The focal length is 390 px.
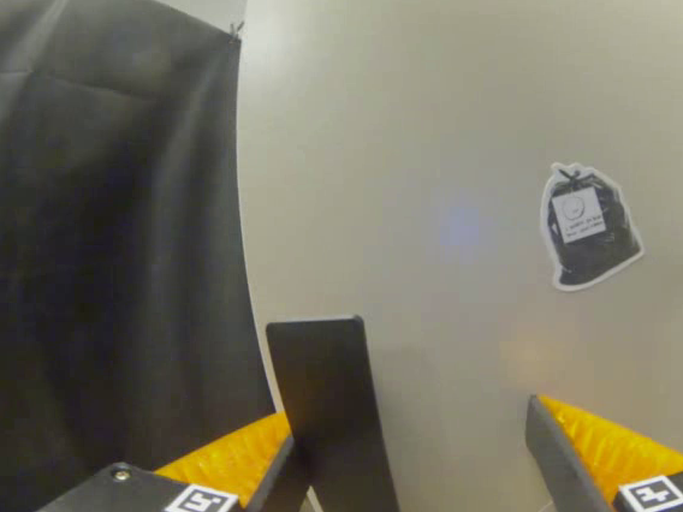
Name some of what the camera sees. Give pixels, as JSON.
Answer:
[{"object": "dark handle", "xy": [338, 434]}]

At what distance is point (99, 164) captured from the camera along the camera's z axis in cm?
57.0

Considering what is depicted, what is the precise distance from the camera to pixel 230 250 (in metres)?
0.817

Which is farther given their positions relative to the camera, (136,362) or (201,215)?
(201,215)

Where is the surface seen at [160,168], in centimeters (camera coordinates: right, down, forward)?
(-35.2, -18.2, 67.9)

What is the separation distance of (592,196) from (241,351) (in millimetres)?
792

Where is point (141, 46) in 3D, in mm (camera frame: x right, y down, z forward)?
(-425, -452, 593)

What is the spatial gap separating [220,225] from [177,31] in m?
0.499

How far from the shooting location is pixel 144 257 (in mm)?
653

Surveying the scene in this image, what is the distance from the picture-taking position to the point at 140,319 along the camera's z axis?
635mm

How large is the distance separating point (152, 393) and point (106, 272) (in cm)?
25.6

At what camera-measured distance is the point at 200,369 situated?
28.32 inches

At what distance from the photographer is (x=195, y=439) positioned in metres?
0.668

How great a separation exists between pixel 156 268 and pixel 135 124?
304mm

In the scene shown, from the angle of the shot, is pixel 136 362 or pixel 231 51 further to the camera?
pixel 231 51

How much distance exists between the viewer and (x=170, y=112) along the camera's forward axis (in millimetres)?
685

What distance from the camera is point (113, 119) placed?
1.904 ft
